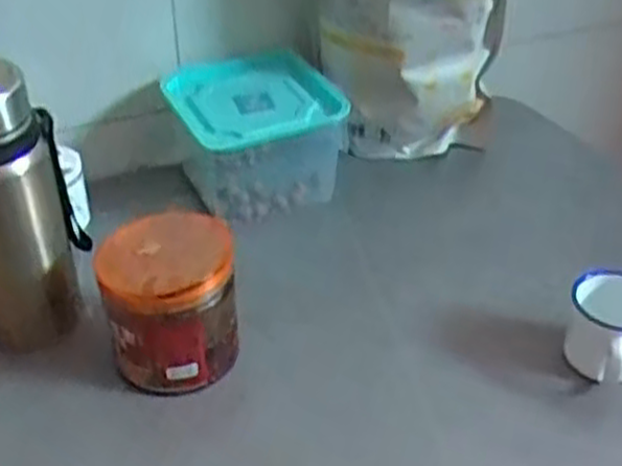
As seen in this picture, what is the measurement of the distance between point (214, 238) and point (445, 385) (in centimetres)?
20.2

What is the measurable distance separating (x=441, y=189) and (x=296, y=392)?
1.066 feet

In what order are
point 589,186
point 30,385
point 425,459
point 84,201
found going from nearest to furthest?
point 425,459 < point 30,385 < point 84,201 < point 589,186

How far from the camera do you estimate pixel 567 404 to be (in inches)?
23.81

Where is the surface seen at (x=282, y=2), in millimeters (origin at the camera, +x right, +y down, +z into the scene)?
(-28, -225, 817)

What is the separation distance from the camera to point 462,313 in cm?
66.9

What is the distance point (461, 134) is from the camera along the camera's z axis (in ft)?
2.789

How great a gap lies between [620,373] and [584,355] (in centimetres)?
5.1

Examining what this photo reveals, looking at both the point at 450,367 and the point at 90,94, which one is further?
the point at 90,94

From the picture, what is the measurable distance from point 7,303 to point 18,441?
0.362 feet

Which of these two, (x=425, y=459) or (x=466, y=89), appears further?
(x=466, y=89)

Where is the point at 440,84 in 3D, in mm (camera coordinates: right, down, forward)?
(123, -141, 794)

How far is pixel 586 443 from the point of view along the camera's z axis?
573 millimetres

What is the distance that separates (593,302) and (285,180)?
31.5 cm

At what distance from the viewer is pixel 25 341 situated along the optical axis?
651 mm

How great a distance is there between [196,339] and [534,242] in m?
0.420

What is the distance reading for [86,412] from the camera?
605mm

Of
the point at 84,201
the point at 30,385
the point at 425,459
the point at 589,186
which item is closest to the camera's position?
the point at 425,459

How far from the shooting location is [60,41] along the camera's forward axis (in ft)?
2.659

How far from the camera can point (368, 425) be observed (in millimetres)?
587

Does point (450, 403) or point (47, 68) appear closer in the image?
point (450, 403)

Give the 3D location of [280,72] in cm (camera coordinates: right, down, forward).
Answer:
(-2.9, -15.2, 79.1)

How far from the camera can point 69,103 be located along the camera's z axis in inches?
33.27
